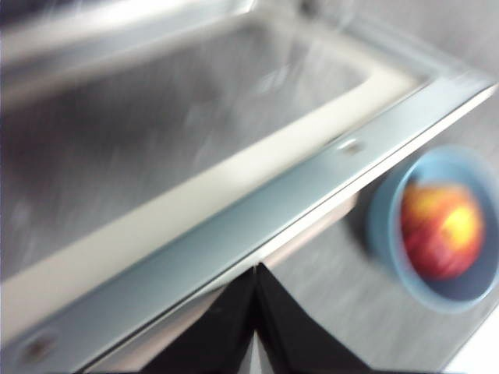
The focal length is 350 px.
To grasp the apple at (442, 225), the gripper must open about 6 centimeters.
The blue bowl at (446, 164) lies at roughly 29 centimeters from the camera.
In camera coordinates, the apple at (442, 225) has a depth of 26 centimeters.
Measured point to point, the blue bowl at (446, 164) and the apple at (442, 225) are 6 centimeters apart.
